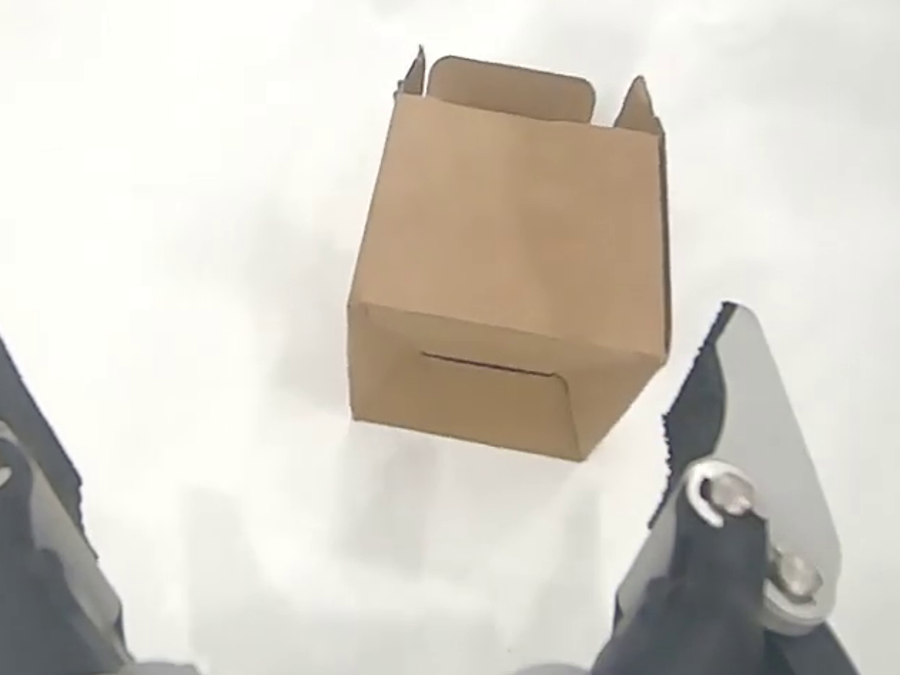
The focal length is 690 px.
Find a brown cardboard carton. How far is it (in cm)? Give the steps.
Pixel: (508, 308)
Opposite edges: (362, 240), (668, 275)
Size in the image = √((668 − 362)² + (275 − 240)²) = 308 px
Real size ≈ 8.2 cm
Distance from the camera = focal length × real size ÷ size in the image = 690 × 8.2 ÷ 308 = 18.4 cm
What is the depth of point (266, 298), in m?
0.269
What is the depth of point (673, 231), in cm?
29.0
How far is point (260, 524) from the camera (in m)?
0.219
